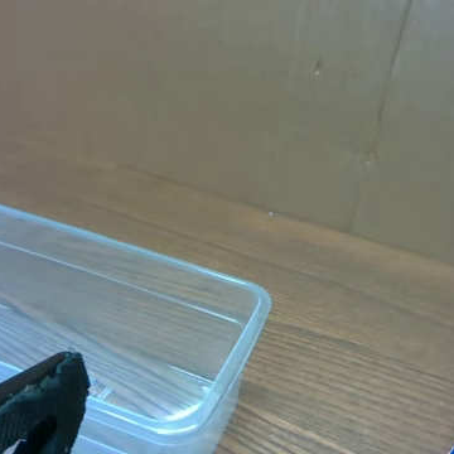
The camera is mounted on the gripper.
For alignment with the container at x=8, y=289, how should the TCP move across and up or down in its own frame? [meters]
It's 0.24m left and 0.13m down in the gripper's frame.
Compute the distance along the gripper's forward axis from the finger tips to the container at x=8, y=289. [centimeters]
The container at x=8, y=289 is 24cm ahead.
